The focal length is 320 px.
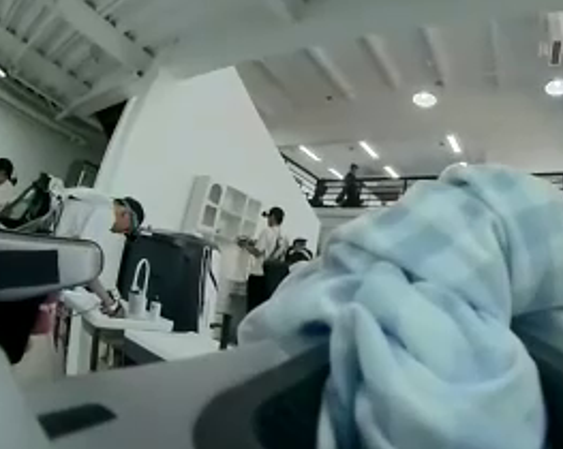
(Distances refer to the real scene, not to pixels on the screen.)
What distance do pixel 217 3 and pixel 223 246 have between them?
302.7 centimetres

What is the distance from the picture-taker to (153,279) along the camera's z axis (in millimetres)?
2712

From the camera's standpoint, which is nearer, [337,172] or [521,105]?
[521,105]

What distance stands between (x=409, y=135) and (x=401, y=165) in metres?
0.709

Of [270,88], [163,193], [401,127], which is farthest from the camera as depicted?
[270,88]

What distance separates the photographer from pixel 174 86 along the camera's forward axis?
3.108 meters

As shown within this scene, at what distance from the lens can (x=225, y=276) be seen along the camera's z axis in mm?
4647

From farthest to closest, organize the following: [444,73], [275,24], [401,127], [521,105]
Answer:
[401,127], [444,73], [521,105], [275,24]

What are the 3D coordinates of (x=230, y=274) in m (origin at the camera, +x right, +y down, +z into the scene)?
(-0.695, 0.669, 4.707)

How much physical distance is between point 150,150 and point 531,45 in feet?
20.099

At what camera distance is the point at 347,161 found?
25.304 feet

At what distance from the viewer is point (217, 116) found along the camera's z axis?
4.445 m

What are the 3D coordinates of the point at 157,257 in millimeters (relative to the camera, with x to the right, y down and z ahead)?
(-966, 264, 2728)

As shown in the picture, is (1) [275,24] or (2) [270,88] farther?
(2) [270,88]

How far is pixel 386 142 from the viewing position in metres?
6.837

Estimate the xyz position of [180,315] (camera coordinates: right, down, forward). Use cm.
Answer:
(-80.7, 70.7, 275.5)

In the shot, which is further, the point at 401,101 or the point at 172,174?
the point at 401,101

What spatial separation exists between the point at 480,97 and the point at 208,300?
6.380 metres

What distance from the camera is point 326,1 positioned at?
5.969 ft

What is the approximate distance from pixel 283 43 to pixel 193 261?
5.887 ft

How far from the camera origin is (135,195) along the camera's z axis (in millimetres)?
3332

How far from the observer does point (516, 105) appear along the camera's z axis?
5.101 metres

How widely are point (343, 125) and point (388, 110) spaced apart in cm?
116.2
